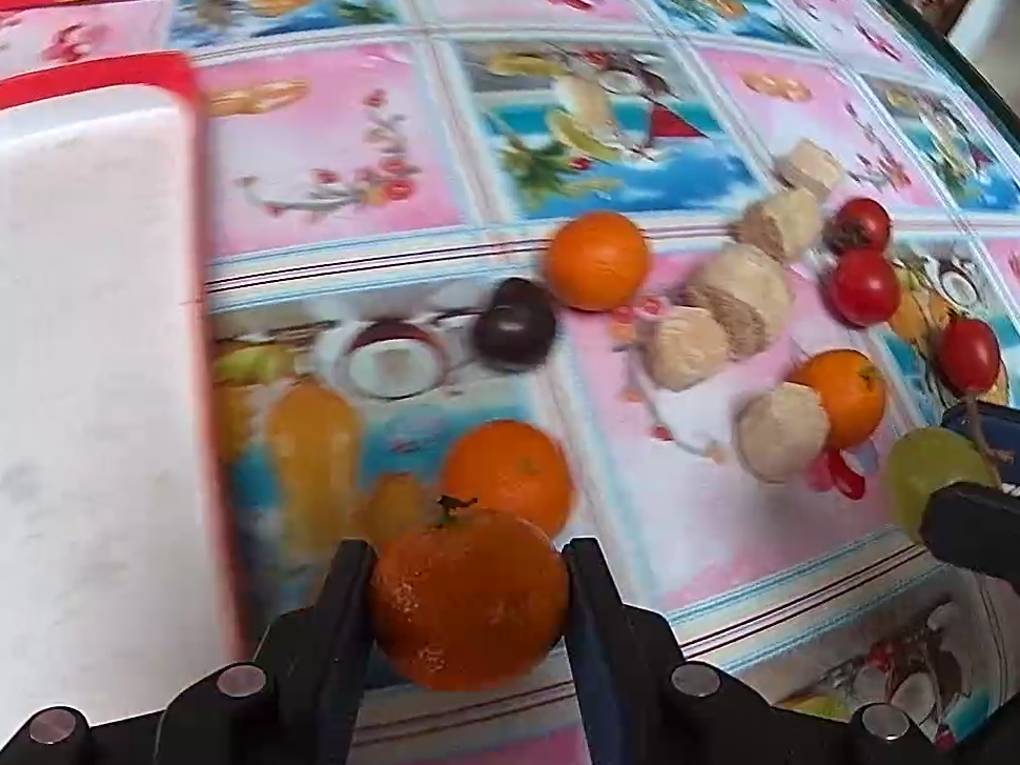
Prompt: Taking image rows numbered from the top, is the row of the stemmed mandarin at (470, 595) minus the row of the dark plum positive or negative?
A) positive
B) negative
Response: A

Prompt: Suppose you tipped the photo onto its side so its top edge faced right. Which of the dark plum or the stemmed mandarin at (470, 595) would sit nearer the right edge?
A) the dark plum
B) the stemmed mandarin
Response: A

Prompt: Someone says the stemmed mandarin at (470, 595) is farther from the camera than the dark plum. Are they right?
A) yes
B) no
Response: B

Prompt: If the camera's near clipping plane were pushed steadily outward, which of the dark plum or the stemmed mandarin at (470, 595) would get clipped first?
A) the dark plum
B) the stemmed mandarin
Response: B

